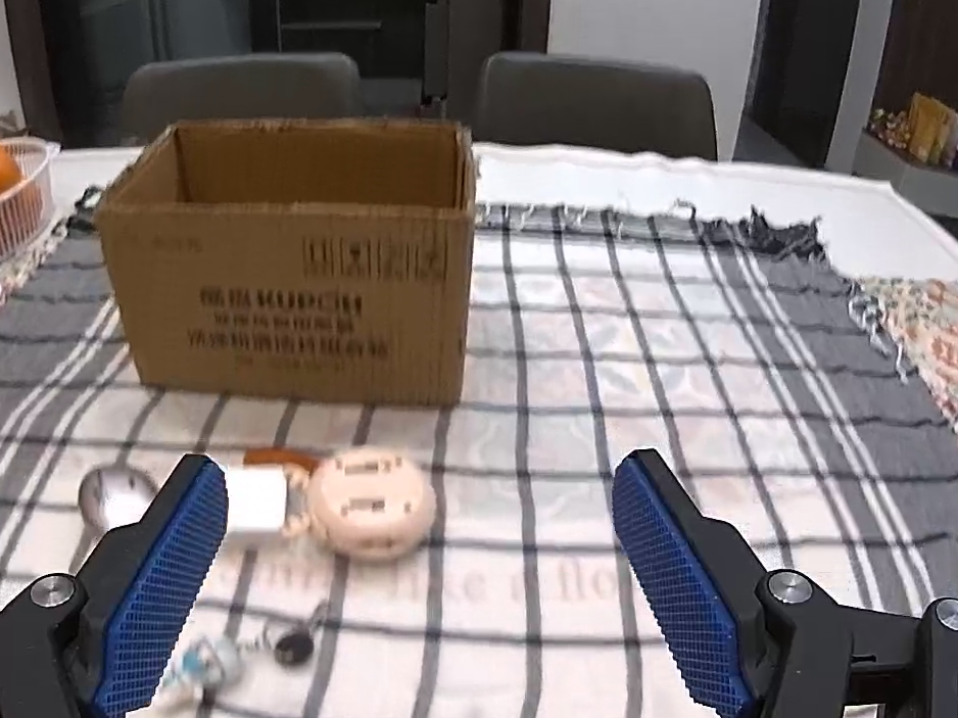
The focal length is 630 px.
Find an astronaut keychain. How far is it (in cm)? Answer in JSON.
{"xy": [205, 667], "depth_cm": 24.4}
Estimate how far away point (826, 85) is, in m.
2.575
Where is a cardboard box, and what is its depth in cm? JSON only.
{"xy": [274, 257], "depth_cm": 35.3}
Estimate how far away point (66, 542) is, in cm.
31.6
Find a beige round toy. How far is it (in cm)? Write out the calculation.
Pixel: (370, 501)
Opposite edges: (306, 504), (434, 504)
Span in pixels = 434 - 306 = 128 px
Physical span ≈ 6.8 cm
Depth = focal length * physical span / span in pixels = 630 * 6.8 / 128 = 33.5 cm
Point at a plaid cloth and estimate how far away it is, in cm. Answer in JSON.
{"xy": [489, 700], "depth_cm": 25.5}
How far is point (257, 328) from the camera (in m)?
0.385
